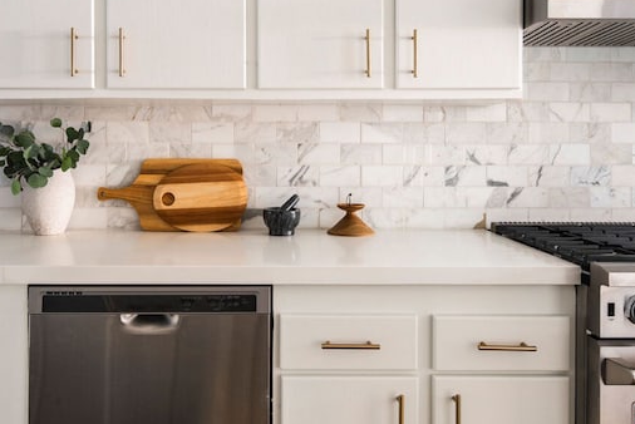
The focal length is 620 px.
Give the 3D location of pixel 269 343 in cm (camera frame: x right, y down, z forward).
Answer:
(-12, 33, 159)

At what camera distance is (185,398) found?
158cm

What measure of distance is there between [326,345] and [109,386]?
0.56 m

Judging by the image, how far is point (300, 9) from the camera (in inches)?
75.9

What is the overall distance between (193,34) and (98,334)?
949mm

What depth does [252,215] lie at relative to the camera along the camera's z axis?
2.29 metres

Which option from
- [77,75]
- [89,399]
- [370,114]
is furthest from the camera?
[370,114]

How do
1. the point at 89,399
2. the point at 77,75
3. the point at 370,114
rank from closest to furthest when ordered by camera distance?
1. the point at 89,399
2. the point at 77,75
3. the point at 370,114

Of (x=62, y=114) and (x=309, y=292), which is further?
(x=62, y=114)

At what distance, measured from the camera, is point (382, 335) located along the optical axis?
5.24 feet

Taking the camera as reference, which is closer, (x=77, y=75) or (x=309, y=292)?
(x=309, y=292)

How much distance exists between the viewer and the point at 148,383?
5.15ft

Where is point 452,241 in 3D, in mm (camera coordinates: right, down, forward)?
(437, 95, 2044)

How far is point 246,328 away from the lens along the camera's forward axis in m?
1.58

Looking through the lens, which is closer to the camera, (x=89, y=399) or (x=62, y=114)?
(x=89, y=399)

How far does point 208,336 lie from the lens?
5.17 feet

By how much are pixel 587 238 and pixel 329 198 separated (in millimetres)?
874

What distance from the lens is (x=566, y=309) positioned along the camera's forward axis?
1.62 metres

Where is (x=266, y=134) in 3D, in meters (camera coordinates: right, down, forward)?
(-0.19, -0.28, 2.28)

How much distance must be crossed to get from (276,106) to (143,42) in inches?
21.8

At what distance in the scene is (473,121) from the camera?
7.61 ft

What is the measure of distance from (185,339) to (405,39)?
112 centimetres

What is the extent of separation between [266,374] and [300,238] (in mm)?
592
